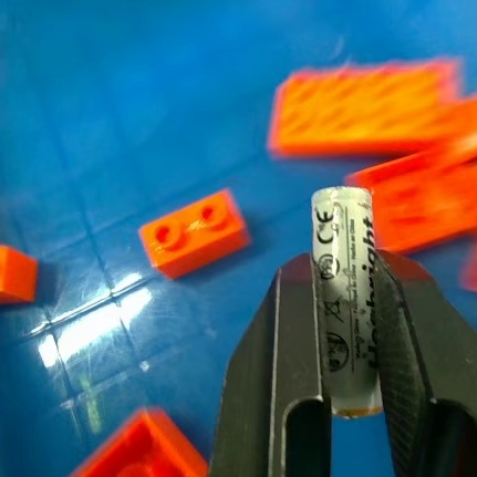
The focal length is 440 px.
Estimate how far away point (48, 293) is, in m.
0.162
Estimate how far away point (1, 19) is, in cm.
21.2
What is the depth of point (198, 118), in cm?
18.4
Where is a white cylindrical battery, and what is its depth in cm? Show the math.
Position in the image: (343, 224)
Edges: (338, 188), (356, 415)
Span in the image = sqrt((356 - 338)**2 + (415 - 188)**2) = 228 px
Real span ~ 5.0 cm
Distance = focal length * real span / span in the image = 440 * 5.0 / 228 = 9.6 cm
